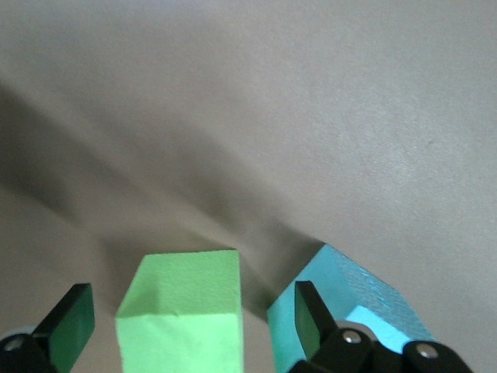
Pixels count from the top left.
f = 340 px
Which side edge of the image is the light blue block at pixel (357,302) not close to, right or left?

Left.

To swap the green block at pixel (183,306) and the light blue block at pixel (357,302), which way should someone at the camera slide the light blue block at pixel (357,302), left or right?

Left.

